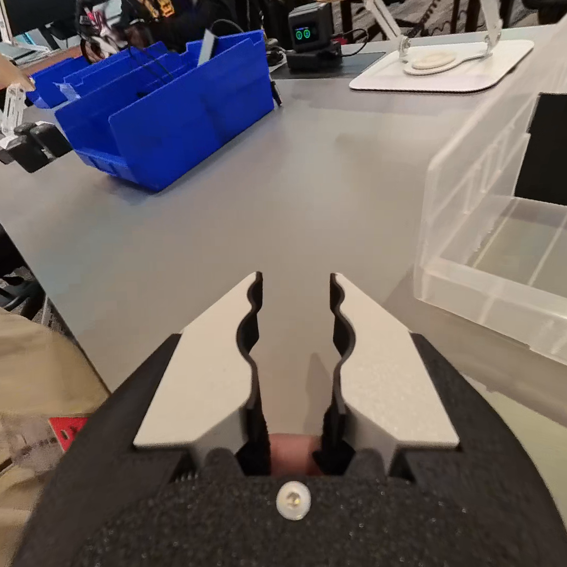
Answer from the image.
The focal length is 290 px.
Checking: how far is the point at (x=475, y=123) from my camera right now? (in cm) -> ~13.8cm.
What distance separates the point at (x=474, y=208) from the point at (x=193, y=20)? (in cm) -> ~132.3cm.
Estimate how far from the lens the point at (x=193, y=20) is. (in cm) -> ~108.6cm.
Tell me how far into the scene the point at (x=401, y=219) sits, measured from the camera. (in cm) -> ~25.9cm.
Range to the point at (x=351, y=434)? (in cm) -> ~6.8cm.
Estimate how far the point at (x=475, y=123) lies from the point at (x=351, y=49) in the physical scene. (in cm) -> ~66.0cm.
Let me check the distance from the point at (x=401, y=219) to the point at (x=351, y=434). (in cm) -> ~23.2cm.
Find the depth of the point at (x=159, y=13). (in cm) -> ~119.2cm.
